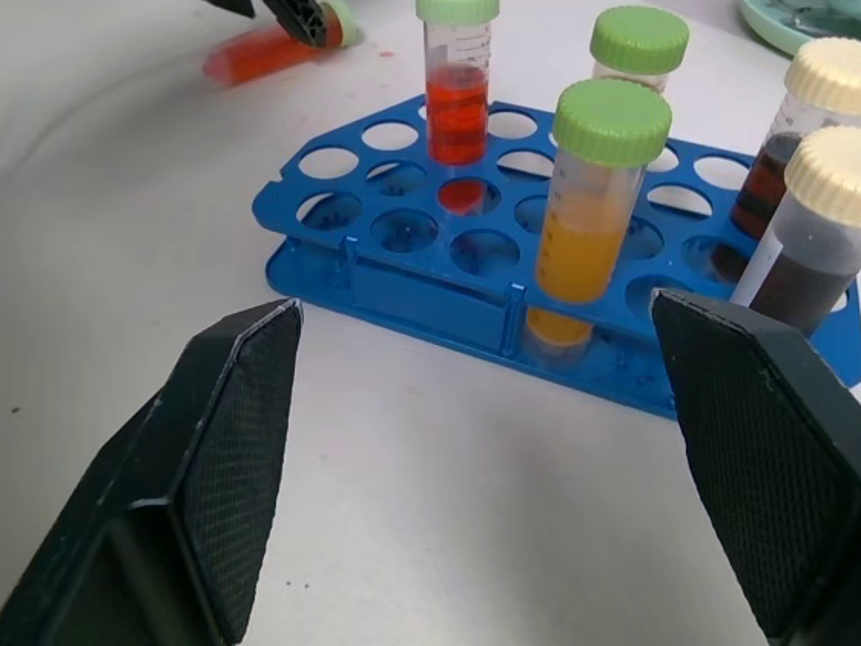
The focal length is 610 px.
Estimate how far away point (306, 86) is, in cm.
41.0
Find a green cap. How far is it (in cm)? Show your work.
Location: (642, 40)
Opposite edges: (592, 33), (686, 46)
Size in the image = sqrt((686 - 592)^2 + (46 - 33)^2) = 95 px
Physical size ≈ 3.3 cm
Depth = focal length * physical size / size in the image = 610 * 3.3 / 95 = 21.2 cm
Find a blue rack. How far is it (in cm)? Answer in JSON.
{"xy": [373, 250], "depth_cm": 24.0}
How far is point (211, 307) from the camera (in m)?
0.277
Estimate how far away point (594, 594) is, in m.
0.193
